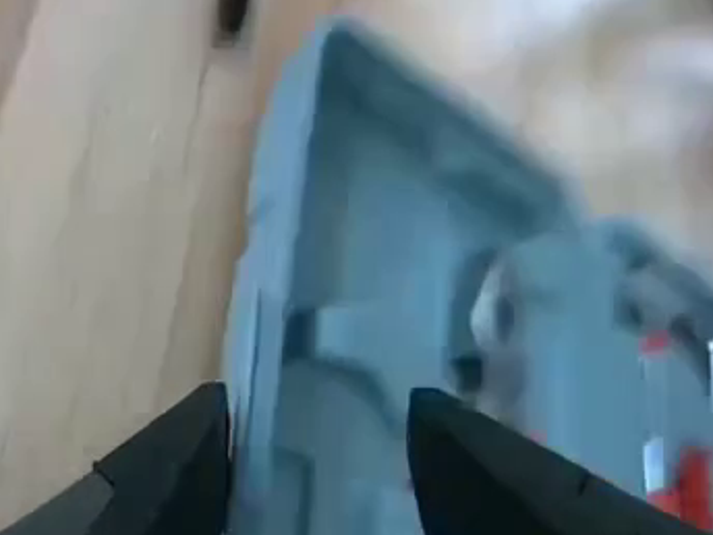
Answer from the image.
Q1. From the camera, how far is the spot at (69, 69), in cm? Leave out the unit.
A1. 14.0

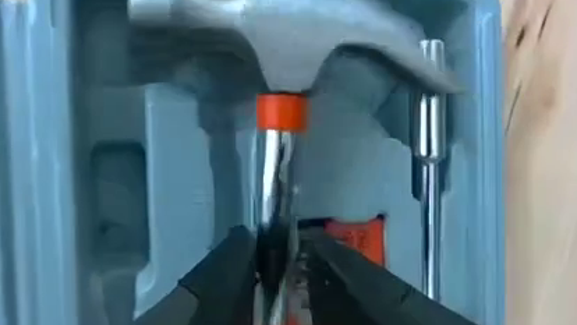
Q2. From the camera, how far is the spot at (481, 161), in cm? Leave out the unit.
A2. 13.5

